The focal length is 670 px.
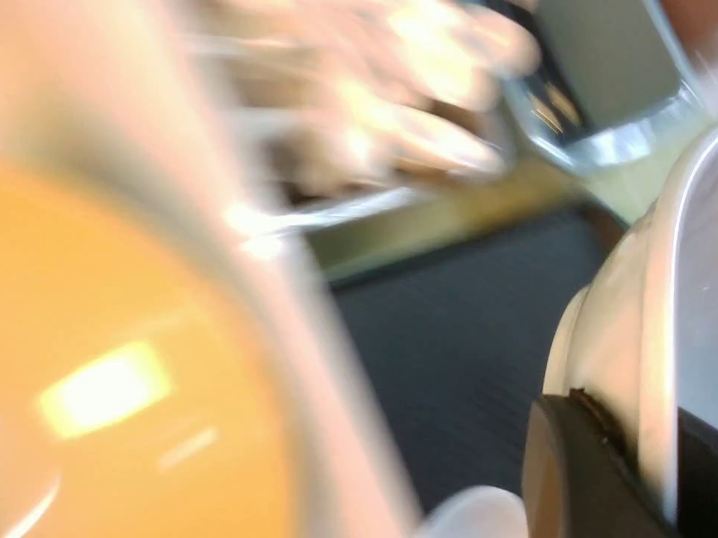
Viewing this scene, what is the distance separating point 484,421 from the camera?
1.509 ft

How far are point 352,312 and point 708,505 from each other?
1.128ft

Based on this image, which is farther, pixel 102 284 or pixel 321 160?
pixel 321 160

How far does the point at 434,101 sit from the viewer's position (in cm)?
41.3

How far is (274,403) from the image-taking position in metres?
0.260

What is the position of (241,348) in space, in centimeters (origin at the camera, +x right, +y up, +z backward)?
(-4.6, -3.1, -26.2)

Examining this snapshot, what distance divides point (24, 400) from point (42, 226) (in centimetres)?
7.5

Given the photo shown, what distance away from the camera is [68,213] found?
25.8cm

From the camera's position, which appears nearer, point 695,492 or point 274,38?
point 695,492

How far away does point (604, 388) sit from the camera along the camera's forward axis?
106mm

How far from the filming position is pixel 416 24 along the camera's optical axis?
394 millimetres

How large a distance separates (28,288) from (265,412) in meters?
0.110

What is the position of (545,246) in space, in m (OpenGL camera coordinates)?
(0.148, 0.018, -0.543)

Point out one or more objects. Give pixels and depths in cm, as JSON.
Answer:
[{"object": "white plate", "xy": [713, 299], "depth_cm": 17.2}]

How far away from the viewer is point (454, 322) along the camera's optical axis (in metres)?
0.470

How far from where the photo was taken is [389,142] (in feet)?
1.277

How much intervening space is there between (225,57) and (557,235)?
31.3 cm

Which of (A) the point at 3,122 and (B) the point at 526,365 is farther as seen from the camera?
(B) the point at 526,365
